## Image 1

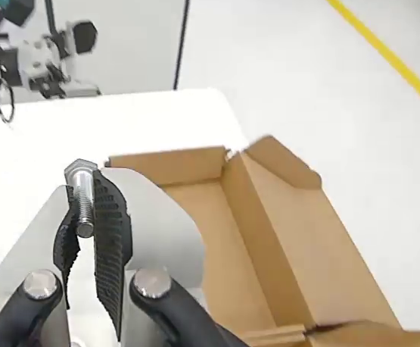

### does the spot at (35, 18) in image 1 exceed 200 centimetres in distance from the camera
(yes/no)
No.

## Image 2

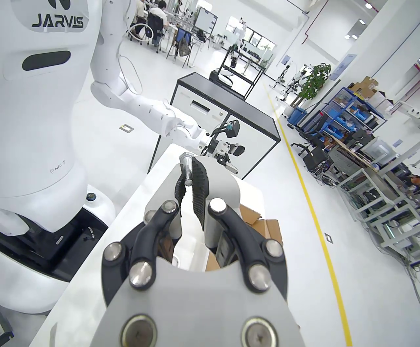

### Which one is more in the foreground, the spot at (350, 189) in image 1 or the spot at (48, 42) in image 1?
The spot at (48, 42) in image 1.

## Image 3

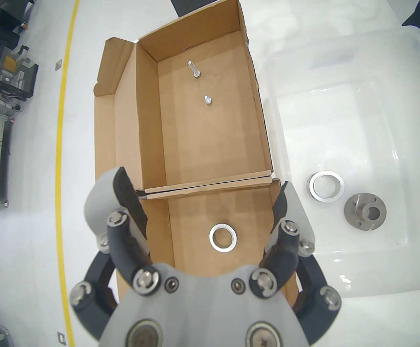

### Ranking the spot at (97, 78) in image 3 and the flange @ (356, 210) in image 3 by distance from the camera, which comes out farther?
The spot at (97, 78) in image 3.

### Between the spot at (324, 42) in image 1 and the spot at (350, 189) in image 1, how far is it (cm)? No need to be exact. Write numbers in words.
One hundred eighteen centimetres.

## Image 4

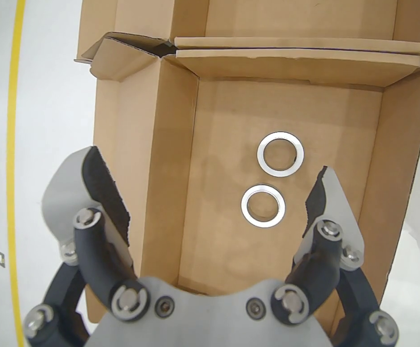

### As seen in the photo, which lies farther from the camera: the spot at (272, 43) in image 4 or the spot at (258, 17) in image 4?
The spot at (258, 17) in image 4.

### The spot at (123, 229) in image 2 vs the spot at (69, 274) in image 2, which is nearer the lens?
The spot at (123, 229) in image 2.

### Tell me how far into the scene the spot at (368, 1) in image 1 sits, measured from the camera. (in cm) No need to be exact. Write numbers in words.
Three hundred one centimetres.

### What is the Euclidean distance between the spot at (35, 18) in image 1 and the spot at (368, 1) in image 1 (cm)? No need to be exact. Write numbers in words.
Two hundred seventy-nine centimetres.

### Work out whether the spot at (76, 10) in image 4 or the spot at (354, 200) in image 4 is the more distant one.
The spot at (76, 10) in image 4.

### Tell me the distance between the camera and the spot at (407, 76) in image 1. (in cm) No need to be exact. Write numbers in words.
Two hundred thirty-nine centimetres.

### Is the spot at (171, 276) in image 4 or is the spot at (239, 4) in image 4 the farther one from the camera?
The spot at (171, 276) in image 4.

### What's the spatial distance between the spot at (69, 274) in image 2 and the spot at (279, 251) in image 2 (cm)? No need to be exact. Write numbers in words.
Eighty-six centimetres.

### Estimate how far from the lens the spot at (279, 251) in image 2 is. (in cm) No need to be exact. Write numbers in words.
Seven centimetres.

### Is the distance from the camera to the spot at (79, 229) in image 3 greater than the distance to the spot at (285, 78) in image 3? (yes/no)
Yes.

